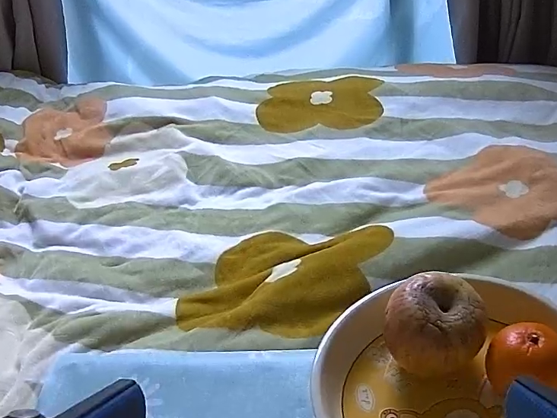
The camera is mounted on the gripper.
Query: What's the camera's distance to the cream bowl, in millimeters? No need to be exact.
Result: about 412 mm
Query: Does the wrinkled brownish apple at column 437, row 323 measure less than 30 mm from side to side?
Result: no
